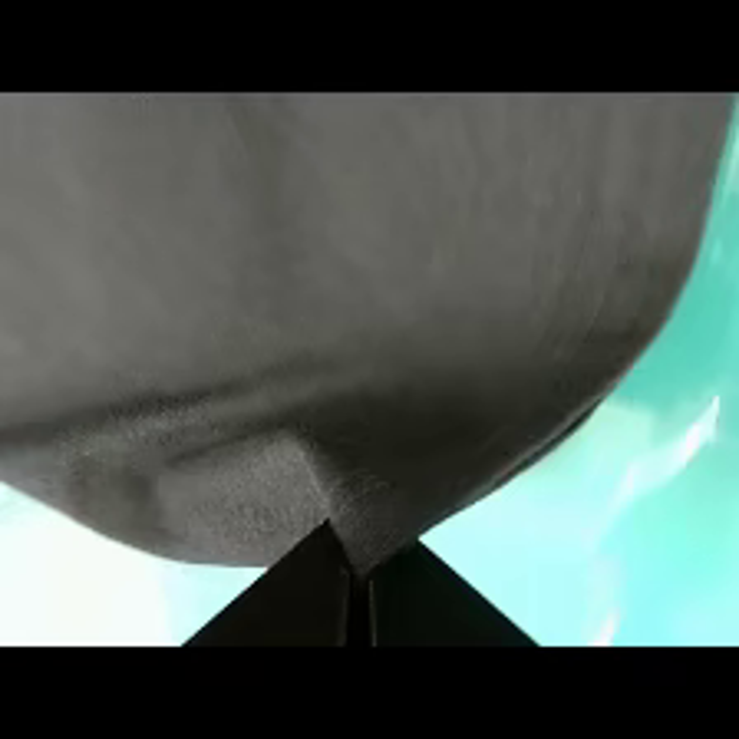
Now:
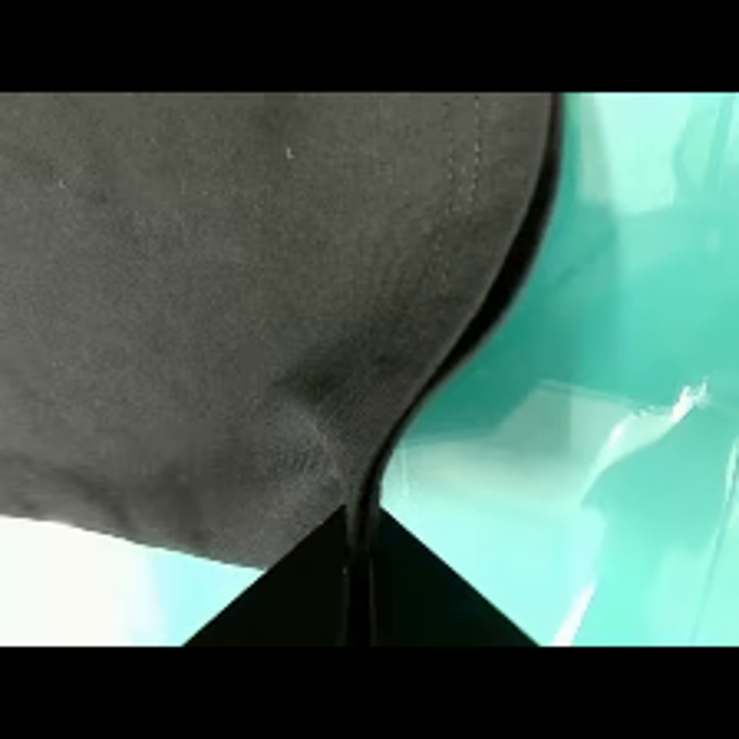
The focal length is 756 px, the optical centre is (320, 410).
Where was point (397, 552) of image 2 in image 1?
on the gripper
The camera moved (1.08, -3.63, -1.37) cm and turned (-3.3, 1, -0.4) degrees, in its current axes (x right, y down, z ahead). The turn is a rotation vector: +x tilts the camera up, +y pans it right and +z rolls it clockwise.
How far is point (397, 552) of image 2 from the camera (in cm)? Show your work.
Same point in image 1: it moves with the camera, so can't triangulate
Depth ≈ 13.6 cm
